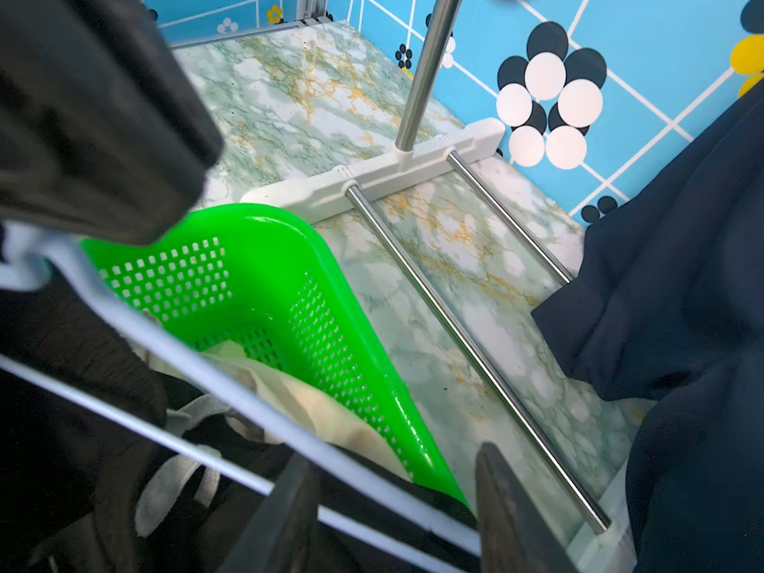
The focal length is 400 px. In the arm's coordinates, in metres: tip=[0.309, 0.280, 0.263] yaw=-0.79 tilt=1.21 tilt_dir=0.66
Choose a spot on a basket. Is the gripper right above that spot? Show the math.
Basket: at (287, 285)
Where the gripper would land: (283, 565)
Error right in the picture ~ -0.033 m
Error up in the picture ~ 0.167 m
Picture right, in the arm's axes = (cos(yaw), sin(yaw)) = (cos(-0.79), sin(-0.79)) = (0.704, -0.710)
Picture up, in the arm's axes = (-sin(yaw), cos(yaw)) = (0.710, 0.704)
Move = error right * picture right + error up * picture up = -0.033 * (0.704, -0.710) + 0.167 * (0.710, 0.704) = (0.095, 0.141) m
Goal = tip + move = (0.309, 0.280) + (0.095, 0.141) = (0.404, 0.421) m
Distance to move = sqrt(0.095**2 + 0.141**2) = 0.170 m
Lined up (within 0.02 m)? 0.170 >= 0.02, so no
